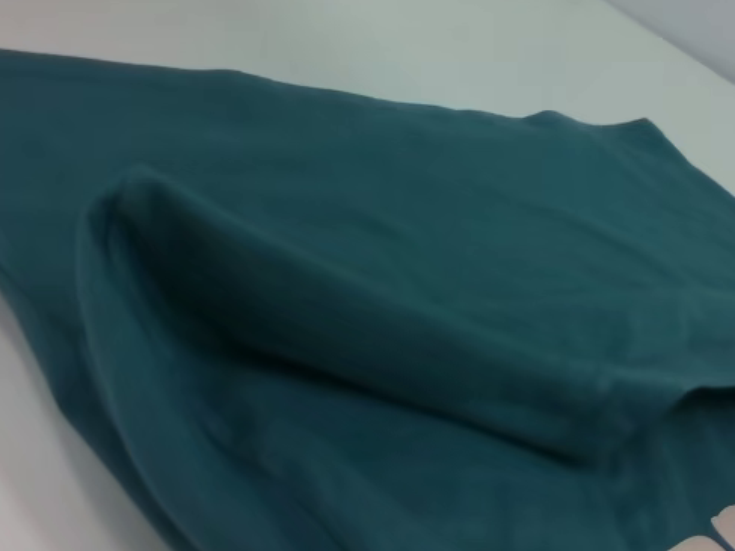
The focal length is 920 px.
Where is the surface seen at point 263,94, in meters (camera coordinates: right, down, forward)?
(-0.058, -0.101, 0.515)

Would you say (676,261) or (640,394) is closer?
(640,394)

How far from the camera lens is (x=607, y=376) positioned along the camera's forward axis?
0.34 m

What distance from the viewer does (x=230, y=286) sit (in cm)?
30.2

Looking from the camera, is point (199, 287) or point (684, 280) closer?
point (199, 287)

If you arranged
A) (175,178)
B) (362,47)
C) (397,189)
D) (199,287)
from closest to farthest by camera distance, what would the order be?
(199,287) → (175,178) → (397,189) → (362,47)

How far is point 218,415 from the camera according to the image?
11.06 inches

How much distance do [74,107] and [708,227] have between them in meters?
0.39

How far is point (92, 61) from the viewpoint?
1.545 ft

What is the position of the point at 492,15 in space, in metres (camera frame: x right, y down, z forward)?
(0.118, -0.246, 0.876)

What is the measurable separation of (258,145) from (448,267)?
11.6 centimetres

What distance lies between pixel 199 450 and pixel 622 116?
571 mm

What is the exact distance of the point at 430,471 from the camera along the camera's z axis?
0.983 ft

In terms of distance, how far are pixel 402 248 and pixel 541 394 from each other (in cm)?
11.7

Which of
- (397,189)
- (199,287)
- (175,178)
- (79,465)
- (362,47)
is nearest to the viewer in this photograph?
(79,465)

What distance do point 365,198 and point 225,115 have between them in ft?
0.29

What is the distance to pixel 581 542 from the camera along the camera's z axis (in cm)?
29.6

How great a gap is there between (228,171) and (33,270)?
5.11 inches

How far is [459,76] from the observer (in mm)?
680

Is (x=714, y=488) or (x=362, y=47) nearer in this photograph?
(x=714, y=488)

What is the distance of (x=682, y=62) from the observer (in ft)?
3.33

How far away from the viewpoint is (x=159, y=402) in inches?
10.60

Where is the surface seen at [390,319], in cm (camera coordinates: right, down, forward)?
(0.8, 1.5, 31.0)
